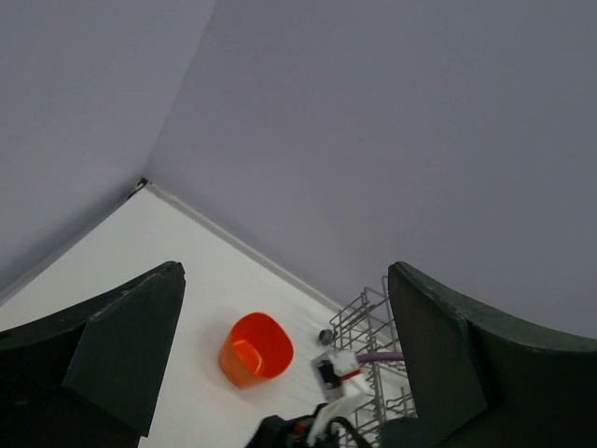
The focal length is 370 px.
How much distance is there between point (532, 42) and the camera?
1.786 ft

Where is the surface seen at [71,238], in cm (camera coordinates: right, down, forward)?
(-39.9, 1.6, 62.8)

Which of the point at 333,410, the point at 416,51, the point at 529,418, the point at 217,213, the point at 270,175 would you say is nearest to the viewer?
the point at 529,418

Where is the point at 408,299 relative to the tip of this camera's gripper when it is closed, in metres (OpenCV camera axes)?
(0.042, 0.008, -0.025)

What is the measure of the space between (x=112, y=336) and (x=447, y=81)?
641mm

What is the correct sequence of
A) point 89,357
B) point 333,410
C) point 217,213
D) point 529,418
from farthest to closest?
point 217,213 > point 333,410 > point 89,357 > point 529,418

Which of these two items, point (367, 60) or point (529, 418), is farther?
point (367, 60)

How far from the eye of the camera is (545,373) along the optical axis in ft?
0.182

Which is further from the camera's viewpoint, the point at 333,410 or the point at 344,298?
the point at 344,298

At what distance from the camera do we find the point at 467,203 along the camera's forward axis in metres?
0.701

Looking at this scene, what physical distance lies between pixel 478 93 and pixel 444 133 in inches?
3.13

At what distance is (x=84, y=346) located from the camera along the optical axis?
0.266ft

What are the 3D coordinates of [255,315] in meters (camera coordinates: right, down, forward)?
(-0.080, 0.148, 0.632)

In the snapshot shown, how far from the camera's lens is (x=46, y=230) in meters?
0.553

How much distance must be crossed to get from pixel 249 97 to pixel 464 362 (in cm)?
66.6

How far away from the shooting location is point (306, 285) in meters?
0.872

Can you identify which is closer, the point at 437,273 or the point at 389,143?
the point at 389,143

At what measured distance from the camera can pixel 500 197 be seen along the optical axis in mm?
682

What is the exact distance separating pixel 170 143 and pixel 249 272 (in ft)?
1.044

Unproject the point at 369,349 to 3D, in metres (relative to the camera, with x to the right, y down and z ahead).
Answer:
(0.146, 0.255, 0.774)

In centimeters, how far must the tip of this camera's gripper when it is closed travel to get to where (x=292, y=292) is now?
69.5

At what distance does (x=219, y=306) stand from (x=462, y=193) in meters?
0.509

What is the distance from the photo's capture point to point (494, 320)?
85 millimetres

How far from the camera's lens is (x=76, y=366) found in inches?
3.09

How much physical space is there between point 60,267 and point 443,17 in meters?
0.704

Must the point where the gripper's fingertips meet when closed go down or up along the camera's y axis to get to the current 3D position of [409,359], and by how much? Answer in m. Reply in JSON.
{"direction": "down", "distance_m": 0.028}

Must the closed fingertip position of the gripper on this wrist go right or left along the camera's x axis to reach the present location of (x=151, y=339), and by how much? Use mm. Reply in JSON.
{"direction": "left", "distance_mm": 42}
